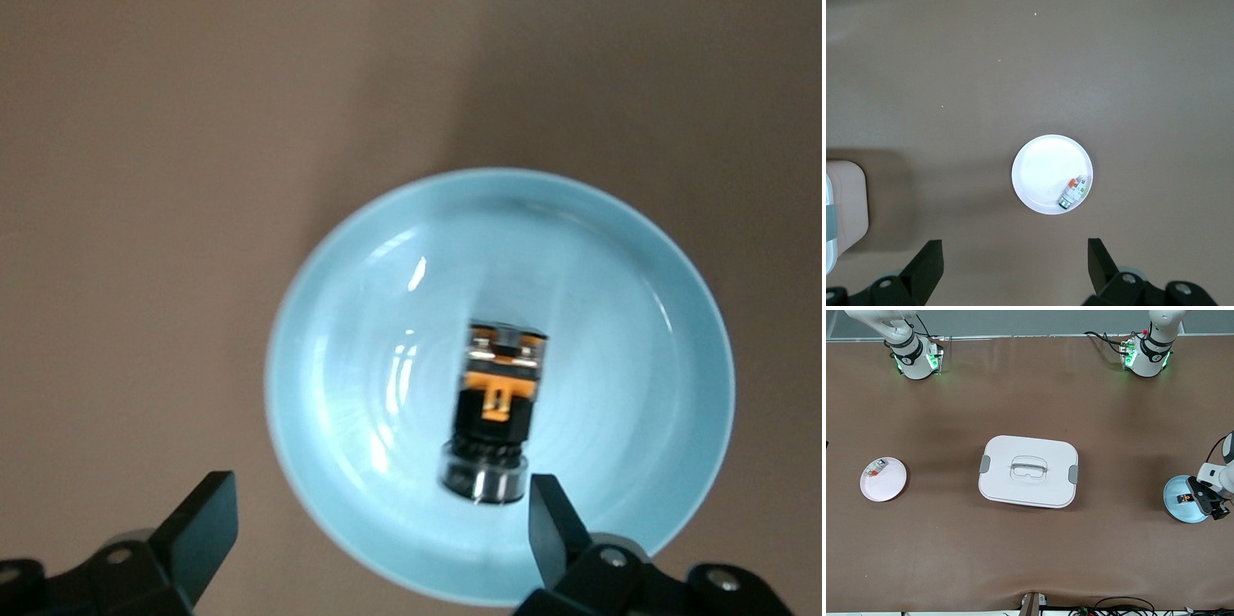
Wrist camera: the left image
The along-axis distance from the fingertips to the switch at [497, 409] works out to 22 mm.
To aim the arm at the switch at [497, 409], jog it 41 mm right and 25 mm up.
